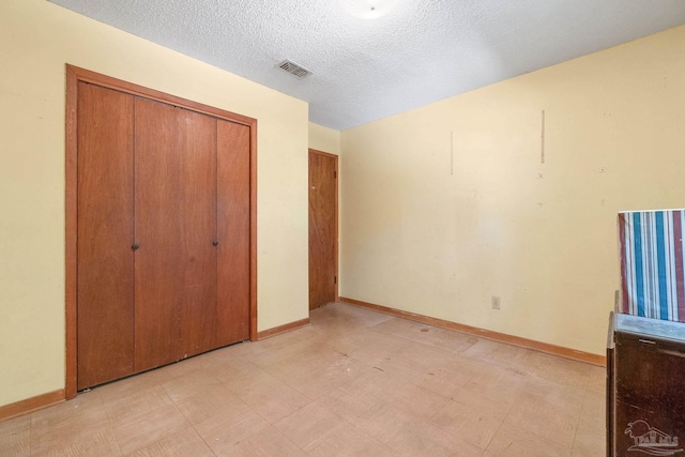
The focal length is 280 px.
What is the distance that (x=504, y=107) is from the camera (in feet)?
8.86

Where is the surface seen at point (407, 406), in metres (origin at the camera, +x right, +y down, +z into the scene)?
(0.41, 1.12, 1.75)

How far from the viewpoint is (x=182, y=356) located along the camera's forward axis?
2.34 metres

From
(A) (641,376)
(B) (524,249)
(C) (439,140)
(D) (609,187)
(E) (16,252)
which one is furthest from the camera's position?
(C) (439,140)

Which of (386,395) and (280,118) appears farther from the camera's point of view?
(280,118)

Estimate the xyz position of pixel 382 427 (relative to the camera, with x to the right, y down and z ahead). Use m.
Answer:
(0.23, 1.12, 1.57)

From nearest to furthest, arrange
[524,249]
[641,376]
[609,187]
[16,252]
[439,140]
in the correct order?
[641,376]
[16,252]
[609,187]
[524,249]
[439,140]

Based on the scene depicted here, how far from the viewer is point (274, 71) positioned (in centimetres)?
253

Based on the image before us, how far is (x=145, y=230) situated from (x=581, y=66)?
12.3 ft

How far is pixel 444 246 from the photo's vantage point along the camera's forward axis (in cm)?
314

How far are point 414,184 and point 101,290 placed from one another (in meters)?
3.10

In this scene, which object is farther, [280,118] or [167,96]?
[280,118]

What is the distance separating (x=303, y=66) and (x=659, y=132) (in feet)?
9.11

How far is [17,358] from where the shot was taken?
165cm

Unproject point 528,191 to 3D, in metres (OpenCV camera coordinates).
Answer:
(1.71, -0.34, 2.57)

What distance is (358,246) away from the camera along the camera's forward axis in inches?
160

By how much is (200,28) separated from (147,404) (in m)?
2.55

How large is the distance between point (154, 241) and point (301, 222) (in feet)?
4.66

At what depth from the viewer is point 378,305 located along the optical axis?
12.4 feet

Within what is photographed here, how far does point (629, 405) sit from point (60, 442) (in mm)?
2535

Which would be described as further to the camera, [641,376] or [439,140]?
[439,140]

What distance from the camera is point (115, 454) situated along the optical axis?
1380mm

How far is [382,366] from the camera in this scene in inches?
89.0
